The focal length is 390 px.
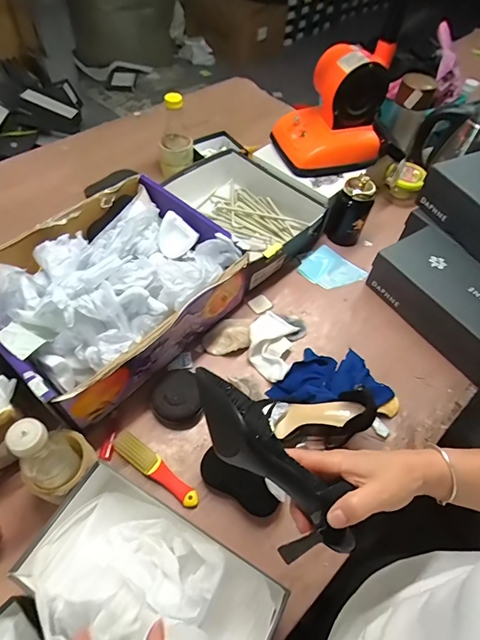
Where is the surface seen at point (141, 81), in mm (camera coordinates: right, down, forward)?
(-634, -1531, 2493)

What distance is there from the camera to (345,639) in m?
0.367

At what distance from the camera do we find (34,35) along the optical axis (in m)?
2.075

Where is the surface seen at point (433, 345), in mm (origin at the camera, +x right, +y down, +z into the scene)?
(375, 50, 750)

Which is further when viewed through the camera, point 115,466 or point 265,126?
point 265,126

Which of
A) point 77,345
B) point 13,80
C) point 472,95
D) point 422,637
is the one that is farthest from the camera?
point 13,80

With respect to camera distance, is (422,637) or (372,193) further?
(372,193)

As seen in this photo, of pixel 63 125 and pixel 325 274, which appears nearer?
pixel 325 274

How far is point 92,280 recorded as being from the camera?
602mm

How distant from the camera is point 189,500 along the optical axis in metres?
0.583

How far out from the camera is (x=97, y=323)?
0.636 m

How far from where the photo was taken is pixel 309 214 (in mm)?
900

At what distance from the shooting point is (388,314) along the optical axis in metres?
0.801

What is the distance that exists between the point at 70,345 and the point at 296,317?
0.421 metres

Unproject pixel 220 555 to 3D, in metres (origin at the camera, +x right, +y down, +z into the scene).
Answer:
(-0.023, 0.285, 0.469)

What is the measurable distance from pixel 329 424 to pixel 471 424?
64.9 centimetres

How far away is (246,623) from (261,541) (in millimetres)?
109

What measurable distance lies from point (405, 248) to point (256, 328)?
1.140ft

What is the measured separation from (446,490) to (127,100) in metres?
2.650

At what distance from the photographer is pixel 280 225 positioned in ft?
2.920

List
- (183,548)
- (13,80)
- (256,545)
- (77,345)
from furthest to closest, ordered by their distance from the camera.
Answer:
(13,80) > (77,345) > (256,545) > (183,548)

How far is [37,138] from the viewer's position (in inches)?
81.71

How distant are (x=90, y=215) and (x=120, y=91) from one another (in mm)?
2167
